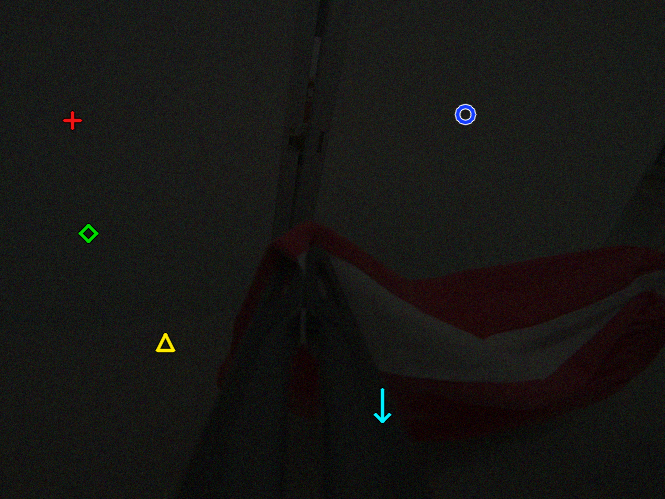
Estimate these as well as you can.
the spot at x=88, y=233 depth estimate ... 19 inches
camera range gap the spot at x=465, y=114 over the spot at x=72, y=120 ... 10 inches
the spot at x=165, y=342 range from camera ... 11 inches
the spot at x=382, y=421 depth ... 2 inches
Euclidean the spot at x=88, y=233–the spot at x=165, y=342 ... 13 inches
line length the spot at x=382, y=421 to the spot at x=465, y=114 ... 28 inches
